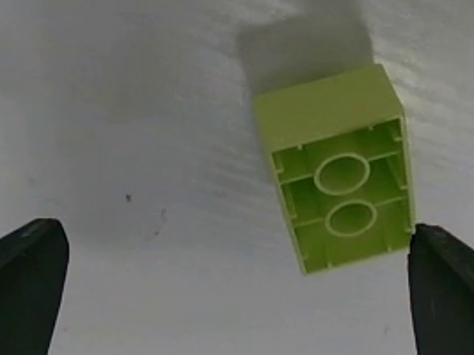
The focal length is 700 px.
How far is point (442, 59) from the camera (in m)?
0.170
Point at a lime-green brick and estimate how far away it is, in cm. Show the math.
Location: (334, 132)
Edge pixels: (277, 186), (408, 151)
Size in the image = √((408 - 277)² + (186 - 151)²) = 136 px
Physical size ≈ 3.1 cm
Depth = focal length × physical size / size in the image = 700 × 3.1 / 136 = 16.0 cm
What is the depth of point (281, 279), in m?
0.219
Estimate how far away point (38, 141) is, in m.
0.170
